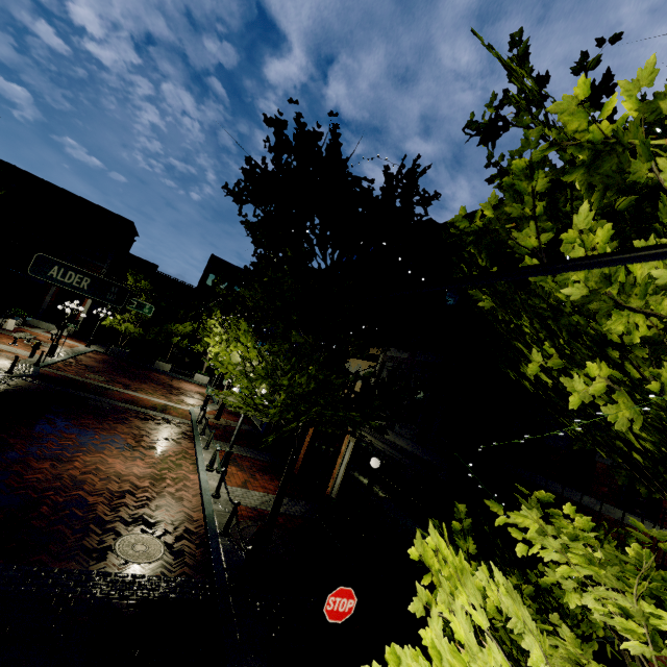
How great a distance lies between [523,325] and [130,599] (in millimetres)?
7485

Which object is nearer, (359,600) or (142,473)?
(359,600)

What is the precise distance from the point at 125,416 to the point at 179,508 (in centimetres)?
778

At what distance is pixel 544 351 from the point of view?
2.32 metres

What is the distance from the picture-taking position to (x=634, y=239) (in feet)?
6.64

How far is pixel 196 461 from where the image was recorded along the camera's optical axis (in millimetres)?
12789

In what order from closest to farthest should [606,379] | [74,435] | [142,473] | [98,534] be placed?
1. [606,379]
2. [98,534]
3. [142,473]
4. [74,435]

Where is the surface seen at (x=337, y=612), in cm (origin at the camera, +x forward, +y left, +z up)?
(447, -5, -374)

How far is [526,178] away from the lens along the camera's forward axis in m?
2.29

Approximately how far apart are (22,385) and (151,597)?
13.0m

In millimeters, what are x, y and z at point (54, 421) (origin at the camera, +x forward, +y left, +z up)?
(11664, 9750, -3080)

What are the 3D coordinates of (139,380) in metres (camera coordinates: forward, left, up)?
(23.34, 13.61, -3.32)

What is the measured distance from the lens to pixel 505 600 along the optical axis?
1.80 meters

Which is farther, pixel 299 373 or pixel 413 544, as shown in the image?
pixel 413 544

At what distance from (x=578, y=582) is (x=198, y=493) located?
9.95 meters

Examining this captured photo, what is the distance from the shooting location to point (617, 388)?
5.61 feet

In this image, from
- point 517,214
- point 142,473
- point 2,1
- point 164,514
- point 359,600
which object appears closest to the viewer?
point 517,214

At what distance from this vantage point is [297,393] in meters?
7.25

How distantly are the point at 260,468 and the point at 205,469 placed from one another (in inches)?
115

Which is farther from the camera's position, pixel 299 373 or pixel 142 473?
pixel 142 473

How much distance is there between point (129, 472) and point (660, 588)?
467 inches

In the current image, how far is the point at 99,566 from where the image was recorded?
6191 millimetres

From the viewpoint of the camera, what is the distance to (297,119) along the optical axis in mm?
6332
